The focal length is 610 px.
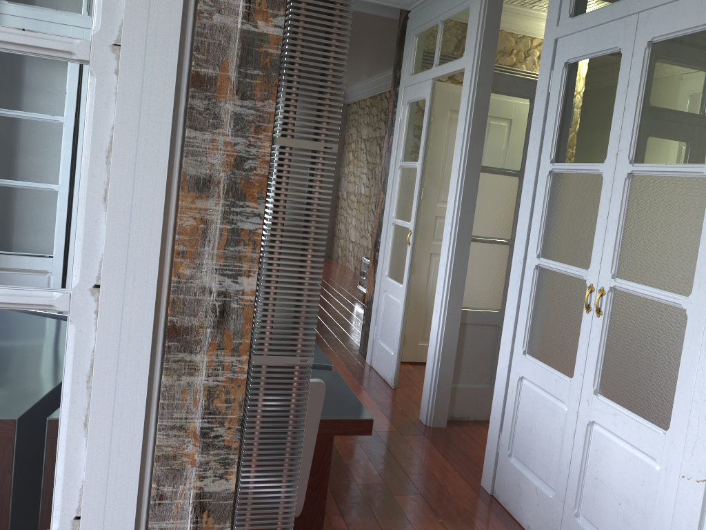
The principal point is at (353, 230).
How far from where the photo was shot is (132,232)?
3.50 ft

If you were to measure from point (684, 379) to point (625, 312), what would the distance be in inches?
13.7

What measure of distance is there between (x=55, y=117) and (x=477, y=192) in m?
2.88

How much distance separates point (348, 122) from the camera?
35.7 feet

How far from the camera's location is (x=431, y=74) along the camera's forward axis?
415 centimetres

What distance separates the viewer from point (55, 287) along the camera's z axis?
1.07m

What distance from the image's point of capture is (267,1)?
1075 millimetres

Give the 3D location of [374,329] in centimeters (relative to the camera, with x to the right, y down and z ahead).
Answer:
(17, 78, 481)

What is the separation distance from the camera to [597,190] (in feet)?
8.04

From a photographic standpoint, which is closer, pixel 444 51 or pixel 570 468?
pixel 570 468

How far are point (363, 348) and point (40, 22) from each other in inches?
170

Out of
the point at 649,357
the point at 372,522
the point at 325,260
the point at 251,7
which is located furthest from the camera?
the point at 325,260

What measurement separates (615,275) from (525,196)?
0.70 meters

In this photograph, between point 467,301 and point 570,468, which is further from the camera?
point 467,301

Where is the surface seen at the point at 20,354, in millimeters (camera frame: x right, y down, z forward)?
(-579, 215, 1063)

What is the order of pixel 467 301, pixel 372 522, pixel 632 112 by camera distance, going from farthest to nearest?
pixel 467 301 → pixel 372 522 → pixel 632 112

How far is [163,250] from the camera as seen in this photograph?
1097 mm

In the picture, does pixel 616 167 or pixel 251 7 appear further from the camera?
pixel 616 167

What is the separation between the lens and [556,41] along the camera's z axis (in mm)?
2790

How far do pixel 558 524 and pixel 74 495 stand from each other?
204 cm

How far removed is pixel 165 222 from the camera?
109 centimetres

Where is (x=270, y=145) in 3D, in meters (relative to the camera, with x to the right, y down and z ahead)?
(-0.15, -0.15, 1.10)

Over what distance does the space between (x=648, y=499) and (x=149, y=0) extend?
2.12 metres
